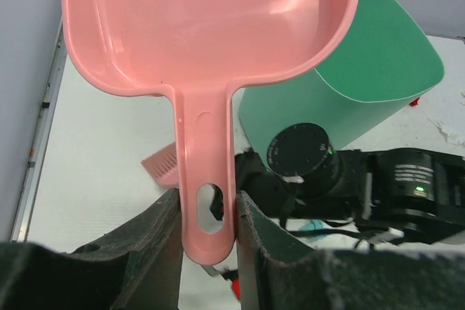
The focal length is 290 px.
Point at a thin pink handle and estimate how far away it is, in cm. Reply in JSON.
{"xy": [202, 105], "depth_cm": 13.3}
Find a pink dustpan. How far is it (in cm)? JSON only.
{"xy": [184, 50], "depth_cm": 16.2}
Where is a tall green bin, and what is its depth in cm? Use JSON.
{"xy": [381, 69], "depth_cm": 46.3}
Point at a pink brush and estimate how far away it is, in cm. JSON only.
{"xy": [161, 163], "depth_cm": 51.2}
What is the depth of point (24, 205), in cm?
48.7
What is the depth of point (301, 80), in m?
0.360
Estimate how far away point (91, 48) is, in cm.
15.4
